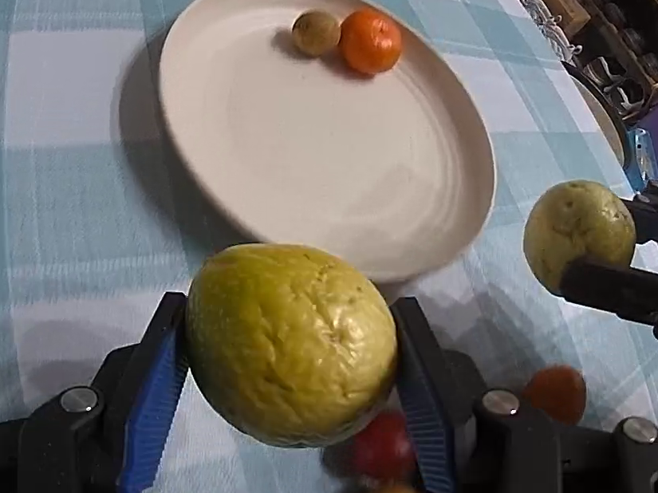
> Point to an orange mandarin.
(369, 43)
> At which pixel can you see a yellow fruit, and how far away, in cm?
(292, 344), 10 cm
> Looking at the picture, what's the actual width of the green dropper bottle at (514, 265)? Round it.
I can't spot any green dropper bottle.
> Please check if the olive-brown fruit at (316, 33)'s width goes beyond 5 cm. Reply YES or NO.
NO.
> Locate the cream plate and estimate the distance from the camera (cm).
(224, 151), 26 cm
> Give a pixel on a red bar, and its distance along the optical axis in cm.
The camera can't see the red bar from here.
